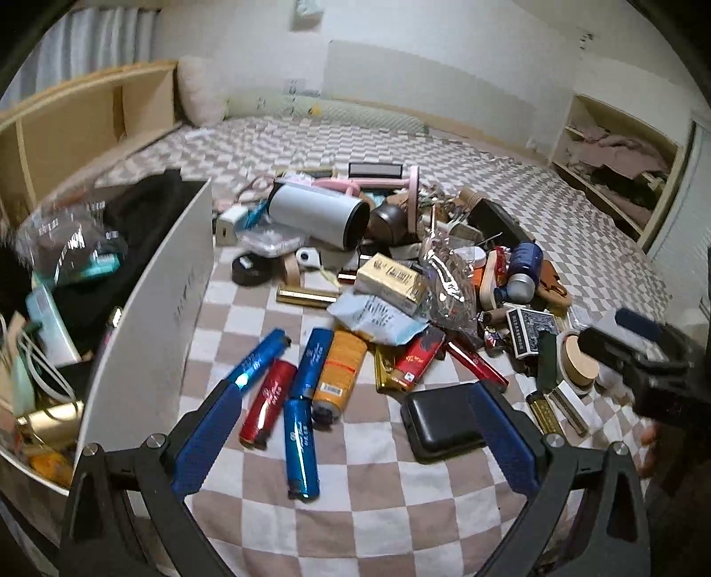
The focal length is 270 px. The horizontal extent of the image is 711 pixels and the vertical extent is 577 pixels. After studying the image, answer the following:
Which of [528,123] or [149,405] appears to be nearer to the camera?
[149,405]

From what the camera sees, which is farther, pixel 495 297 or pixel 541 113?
pixel 541 113

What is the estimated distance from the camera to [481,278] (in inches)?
13.11

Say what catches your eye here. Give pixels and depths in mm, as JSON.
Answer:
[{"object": "half-filled white box", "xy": [146, 320], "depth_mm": 134}]

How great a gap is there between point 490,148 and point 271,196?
1.312m

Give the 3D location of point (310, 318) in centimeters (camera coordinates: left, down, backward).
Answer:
(4.4, 1.5, -28.2)

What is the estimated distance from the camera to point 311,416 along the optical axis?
202 mm

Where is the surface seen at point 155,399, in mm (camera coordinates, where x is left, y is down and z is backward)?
(133, 64, -141)

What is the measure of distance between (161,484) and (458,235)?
0.438m

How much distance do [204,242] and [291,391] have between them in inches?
7.23

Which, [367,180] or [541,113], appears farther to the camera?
[541,113]

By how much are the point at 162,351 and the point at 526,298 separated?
39.3 cm

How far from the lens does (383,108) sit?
1.034 m

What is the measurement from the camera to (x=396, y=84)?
949 millimetres

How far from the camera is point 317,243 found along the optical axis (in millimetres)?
338

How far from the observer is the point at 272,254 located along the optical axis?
0.968 feet

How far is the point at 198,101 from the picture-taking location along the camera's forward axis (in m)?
0.670

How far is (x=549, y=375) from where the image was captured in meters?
0.241
